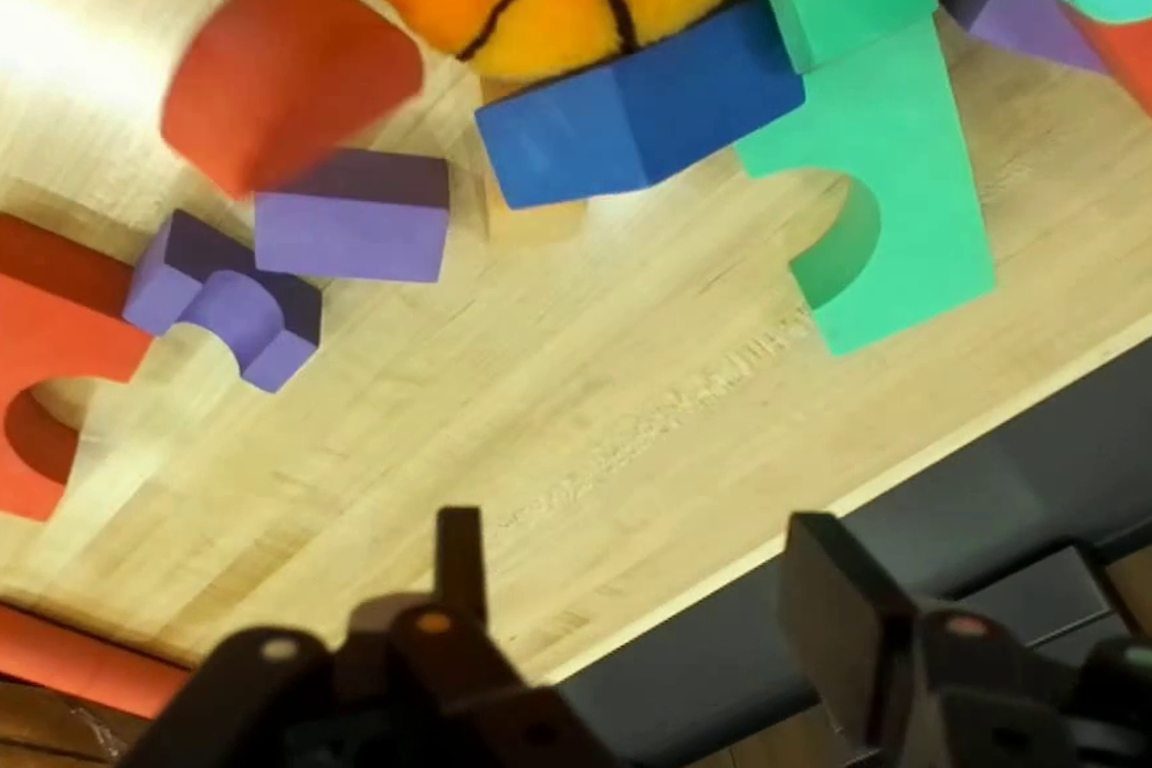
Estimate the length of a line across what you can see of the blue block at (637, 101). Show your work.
Actual size ≈ 3.5 cm
Endpoints: (620, 58), (668, 176)
Size in the image = √((668 - 620)² + (176 - 58)²) = 127 px
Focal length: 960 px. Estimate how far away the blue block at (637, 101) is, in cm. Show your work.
Depth = focal length × actual size / size in the image = 960 × 3.5 / 127 = 26.5 cm
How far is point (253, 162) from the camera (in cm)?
37.7
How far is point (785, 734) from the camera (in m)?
2.67
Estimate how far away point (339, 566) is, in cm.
60.3
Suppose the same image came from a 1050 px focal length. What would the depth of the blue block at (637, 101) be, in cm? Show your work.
Depth = focal length × actual size / size in the image = 1050 × 3.5 / 127 = 28.9 cm
